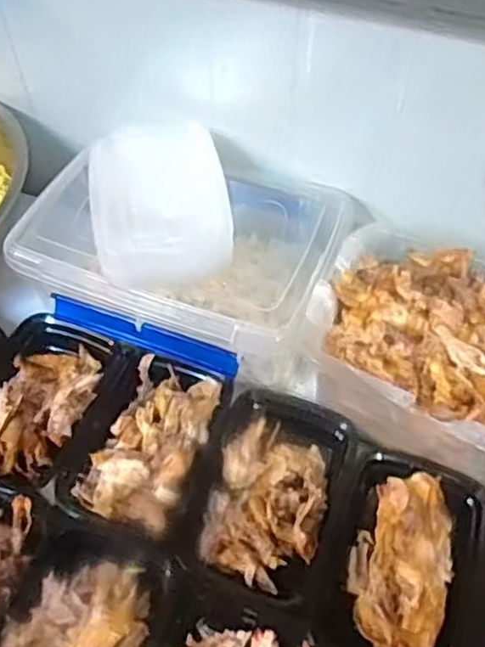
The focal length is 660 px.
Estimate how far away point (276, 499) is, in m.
0.644
